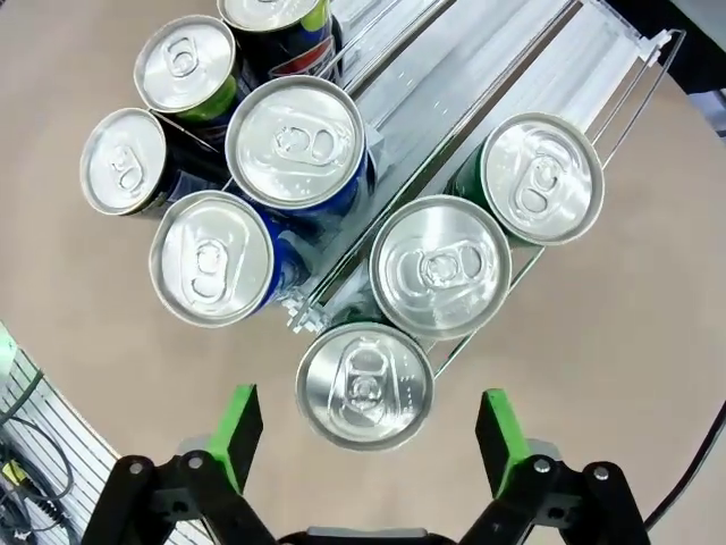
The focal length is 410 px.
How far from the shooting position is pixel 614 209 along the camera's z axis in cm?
27.5

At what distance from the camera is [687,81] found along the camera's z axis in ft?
0.85

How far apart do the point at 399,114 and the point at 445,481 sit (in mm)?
283

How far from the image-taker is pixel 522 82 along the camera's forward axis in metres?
0.27

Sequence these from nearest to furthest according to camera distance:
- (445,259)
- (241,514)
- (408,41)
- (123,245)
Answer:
(241,514) < (445,259) < (408,41) < (123,245)

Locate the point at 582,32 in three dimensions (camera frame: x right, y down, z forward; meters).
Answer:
(0.183, -0.206, 0.259)

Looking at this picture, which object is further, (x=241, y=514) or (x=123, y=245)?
(x=123, y=245)

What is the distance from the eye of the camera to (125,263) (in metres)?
0.29

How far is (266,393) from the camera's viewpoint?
297mm

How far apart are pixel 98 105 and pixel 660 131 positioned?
0.49 meters

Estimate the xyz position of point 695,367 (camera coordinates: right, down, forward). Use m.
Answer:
(0.308, 0.080, 0.281)

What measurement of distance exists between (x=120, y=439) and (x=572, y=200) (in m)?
0.38

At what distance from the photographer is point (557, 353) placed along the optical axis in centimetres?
28.5

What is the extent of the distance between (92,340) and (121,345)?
34 mm

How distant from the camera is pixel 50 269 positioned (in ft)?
0.98

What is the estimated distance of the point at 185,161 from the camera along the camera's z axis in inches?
7.10

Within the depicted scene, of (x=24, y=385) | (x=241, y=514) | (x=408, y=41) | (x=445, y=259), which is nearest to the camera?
(x=241, y=514)

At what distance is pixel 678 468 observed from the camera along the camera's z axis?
28.9 cm

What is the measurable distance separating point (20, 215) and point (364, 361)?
381mm

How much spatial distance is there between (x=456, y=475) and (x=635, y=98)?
0.35 m

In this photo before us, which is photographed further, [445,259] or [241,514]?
[445,259]

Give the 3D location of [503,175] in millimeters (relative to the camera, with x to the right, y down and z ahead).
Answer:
(52, -39, 142)
